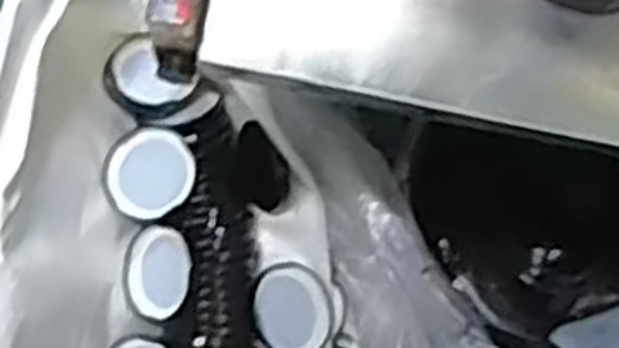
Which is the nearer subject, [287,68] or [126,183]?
[287,68]

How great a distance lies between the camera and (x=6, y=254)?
603 mm

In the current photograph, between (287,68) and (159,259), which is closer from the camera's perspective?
(287,68)

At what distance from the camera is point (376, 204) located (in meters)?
0.71

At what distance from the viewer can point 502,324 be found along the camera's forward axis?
30.81 inches

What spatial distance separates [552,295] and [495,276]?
0.143 feet

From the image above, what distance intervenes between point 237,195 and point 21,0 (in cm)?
20.7

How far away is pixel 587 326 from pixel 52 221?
1.229 feet

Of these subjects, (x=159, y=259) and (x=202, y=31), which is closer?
(x=202, y=31)

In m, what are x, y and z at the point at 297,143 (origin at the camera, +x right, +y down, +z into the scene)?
(-0.008, -0.020, 0.725)

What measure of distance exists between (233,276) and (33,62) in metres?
0.21

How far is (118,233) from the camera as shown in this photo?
733mm

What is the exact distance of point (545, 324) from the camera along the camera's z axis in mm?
778

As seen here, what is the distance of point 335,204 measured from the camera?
737 mm

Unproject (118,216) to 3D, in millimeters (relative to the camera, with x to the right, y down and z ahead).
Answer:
(-131, 29, 730)

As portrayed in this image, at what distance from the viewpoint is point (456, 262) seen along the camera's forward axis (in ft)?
2.62

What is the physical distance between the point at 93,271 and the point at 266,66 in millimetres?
245

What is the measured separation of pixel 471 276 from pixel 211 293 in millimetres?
195

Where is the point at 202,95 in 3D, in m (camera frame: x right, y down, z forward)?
(-0.076, -0.056, 0.764)

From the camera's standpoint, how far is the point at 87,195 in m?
0.71

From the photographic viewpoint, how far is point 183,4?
0.49m
